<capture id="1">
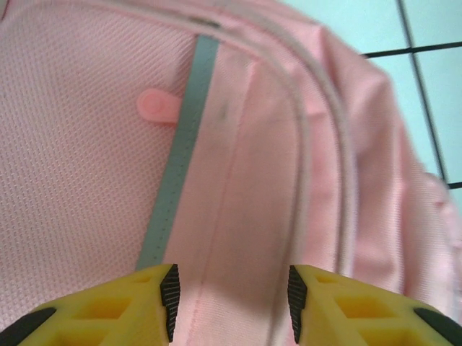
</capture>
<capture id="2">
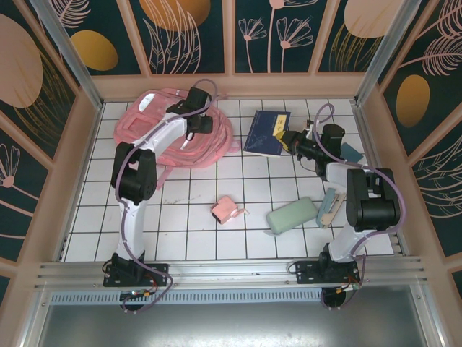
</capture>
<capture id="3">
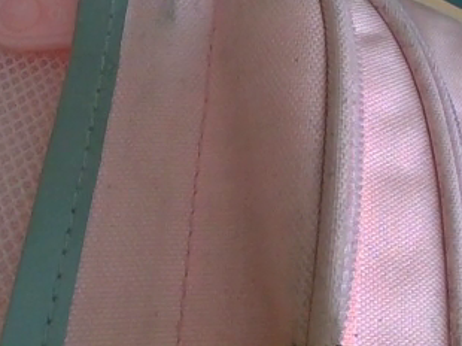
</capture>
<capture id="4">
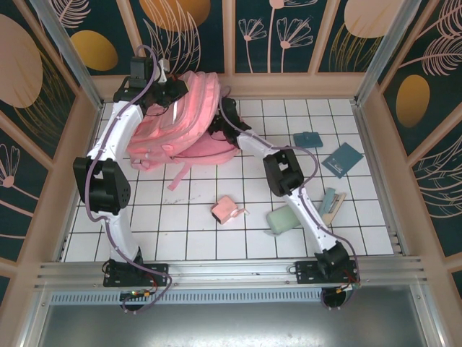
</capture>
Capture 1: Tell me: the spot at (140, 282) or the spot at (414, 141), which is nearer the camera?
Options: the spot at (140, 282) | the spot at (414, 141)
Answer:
the spot at (140, 282)
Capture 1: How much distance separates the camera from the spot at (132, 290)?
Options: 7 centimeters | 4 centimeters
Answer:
7 centimeters
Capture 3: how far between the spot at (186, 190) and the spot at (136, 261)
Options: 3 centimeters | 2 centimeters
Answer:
2 centimeters
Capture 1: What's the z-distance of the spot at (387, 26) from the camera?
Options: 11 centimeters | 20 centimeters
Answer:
20 centimeters
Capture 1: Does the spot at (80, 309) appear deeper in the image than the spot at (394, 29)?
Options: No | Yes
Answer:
No
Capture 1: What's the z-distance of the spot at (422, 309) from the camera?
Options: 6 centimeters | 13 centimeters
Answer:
6 centimeters
